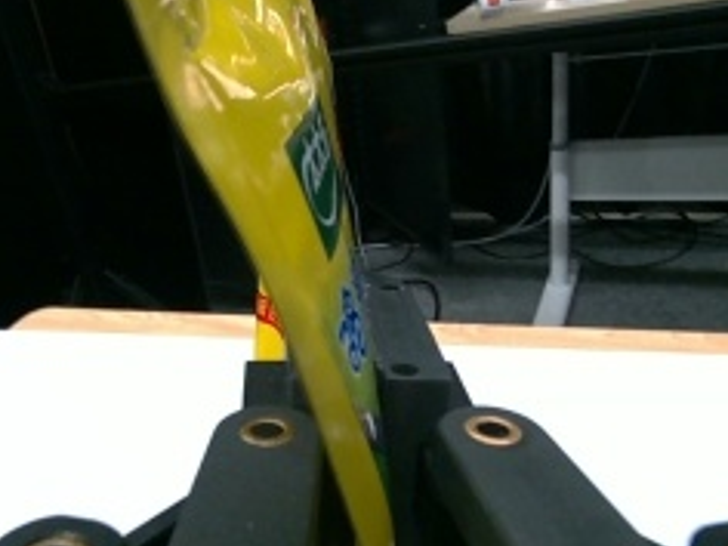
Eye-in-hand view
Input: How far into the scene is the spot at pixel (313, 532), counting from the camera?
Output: 0.06 meters.
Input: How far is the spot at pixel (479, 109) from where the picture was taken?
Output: 1.91 meters.
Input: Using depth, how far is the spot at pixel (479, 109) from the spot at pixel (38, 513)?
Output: 1.71 meters.
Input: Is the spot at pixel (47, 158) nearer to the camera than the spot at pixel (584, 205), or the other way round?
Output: The spot at pixel (47, 158).
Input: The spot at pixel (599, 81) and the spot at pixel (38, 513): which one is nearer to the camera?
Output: The spot at pixel (38, 513).
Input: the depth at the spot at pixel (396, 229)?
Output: 1.83 meters.
